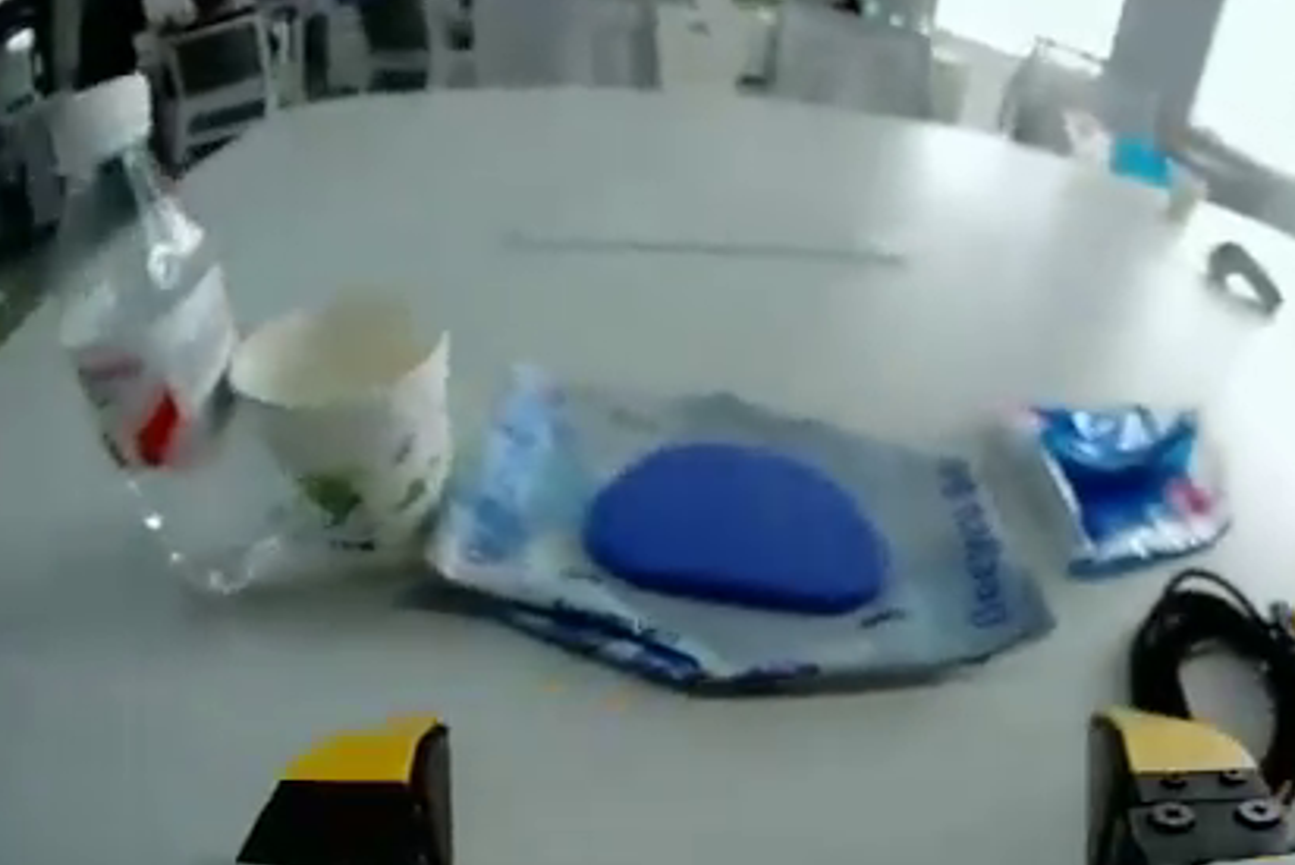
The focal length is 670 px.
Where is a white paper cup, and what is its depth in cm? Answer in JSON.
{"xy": [344, 379], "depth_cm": 19.5}
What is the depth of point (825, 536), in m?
0.248
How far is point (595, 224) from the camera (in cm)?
46.7
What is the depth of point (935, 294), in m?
0.458
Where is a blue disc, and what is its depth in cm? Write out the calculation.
Position in the image: (733, 523)
Edges: (596, 501), (884, 549)
Span in pixels = sqrt((884 - 596)^2 + (549 - 501)^2) = 292 px
Actual span ≈ 10.9 cm
Depth = focal length * actual span / span in pixels = 670 * 10.9 / 292 = 25.0 cm
